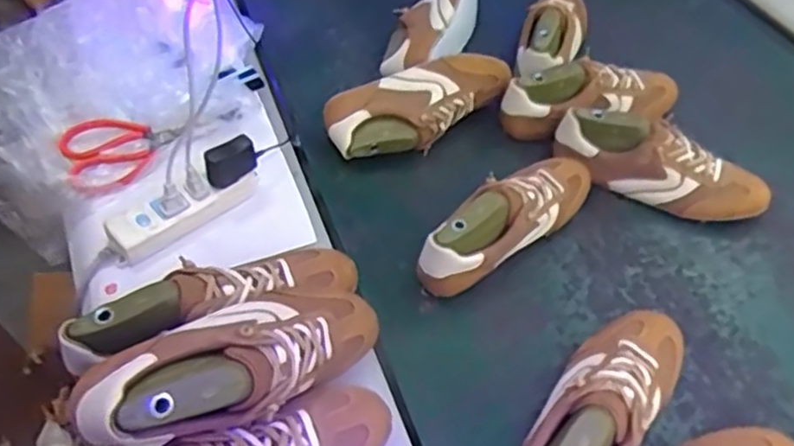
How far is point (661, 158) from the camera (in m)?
0.800
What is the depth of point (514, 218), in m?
0.742
